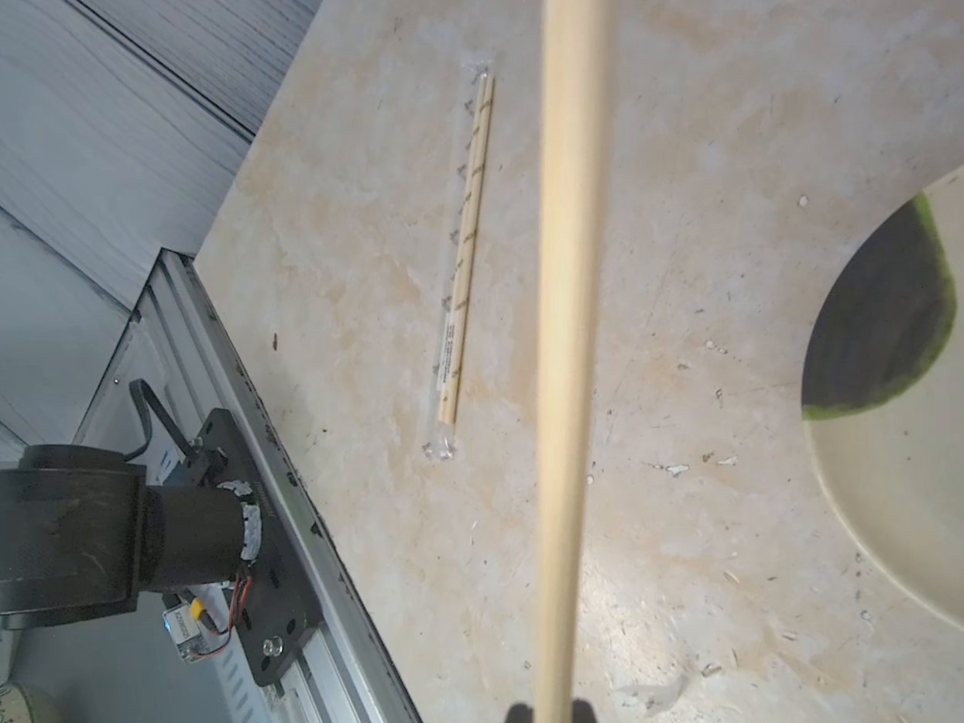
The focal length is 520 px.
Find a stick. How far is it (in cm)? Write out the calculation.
Location: (451, 354)
Edges: (443, 423), (486, 72)
Size in the image = √((486 − 443)² + (423 − 72)²) = 354 px
True size ≈ 19.7 cm
Depth = focal length × true size / size in the image = 520 × 19.7 / 354 = 28.9 cm
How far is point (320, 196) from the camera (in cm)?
38.5
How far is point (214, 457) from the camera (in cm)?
37.4
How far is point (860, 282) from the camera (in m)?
0.184
